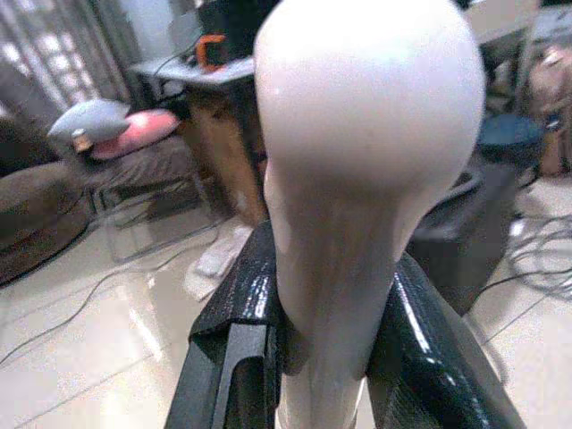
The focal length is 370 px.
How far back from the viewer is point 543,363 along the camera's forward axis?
82.7cm

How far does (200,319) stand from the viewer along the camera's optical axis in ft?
0.211

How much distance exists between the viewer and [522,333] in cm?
88.8

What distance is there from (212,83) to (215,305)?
0.876 meters

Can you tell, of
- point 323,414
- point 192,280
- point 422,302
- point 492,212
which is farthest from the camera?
point 192,280

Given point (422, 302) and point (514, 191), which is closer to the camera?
point (422, 302)

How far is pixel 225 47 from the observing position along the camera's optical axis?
1.040 meters

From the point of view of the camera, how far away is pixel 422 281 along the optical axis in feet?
0.220

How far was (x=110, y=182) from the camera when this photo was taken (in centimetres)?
134.3

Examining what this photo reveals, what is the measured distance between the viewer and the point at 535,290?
3.195 feet

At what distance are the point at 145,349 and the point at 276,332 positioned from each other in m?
1.177

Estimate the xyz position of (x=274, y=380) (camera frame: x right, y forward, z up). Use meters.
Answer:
(-0.002, 0.064, -0.029)

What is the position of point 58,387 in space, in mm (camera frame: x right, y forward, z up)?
(-657, 1037, -493)

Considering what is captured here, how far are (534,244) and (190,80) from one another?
111.7cm

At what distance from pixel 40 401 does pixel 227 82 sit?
1001 mm

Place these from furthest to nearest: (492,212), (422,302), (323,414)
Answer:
(492,212) → (323,414) → (422,302)

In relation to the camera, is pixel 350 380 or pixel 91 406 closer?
pixel 350 380

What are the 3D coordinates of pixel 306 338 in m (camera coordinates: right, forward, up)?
(0.003, 0.066, -0.023)

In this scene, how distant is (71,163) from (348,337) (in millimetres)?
1464

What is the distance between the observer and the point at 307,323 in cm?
6.3

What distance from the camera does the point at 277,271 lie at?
0.064m

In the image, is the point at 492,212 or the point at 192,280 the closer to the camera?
the point at 492,212
